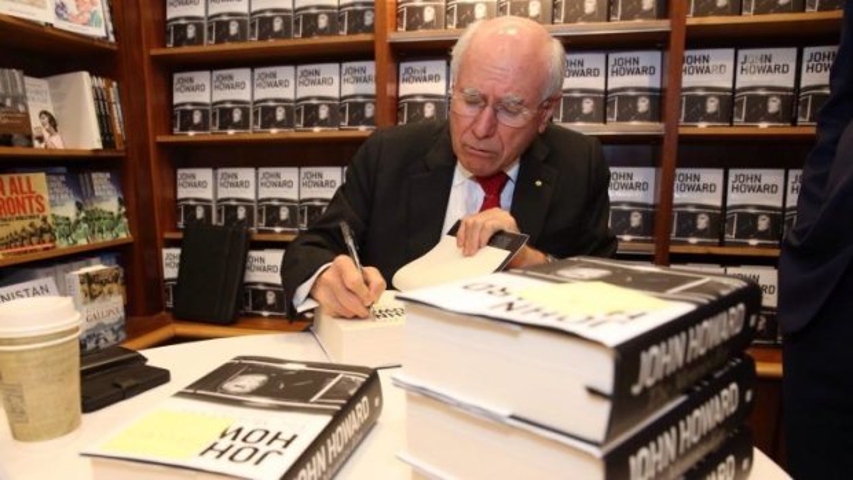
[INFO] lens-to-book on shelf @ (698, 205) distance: 1.99 m
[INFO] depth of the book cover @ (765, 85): 1.90 m
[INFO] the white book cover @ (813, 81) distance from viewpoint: 1.87 m
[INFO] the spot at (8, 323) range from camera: 0.84 m
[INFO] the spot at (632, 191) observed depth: 2.03 m
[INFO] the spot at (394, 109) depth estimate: 2.12 m
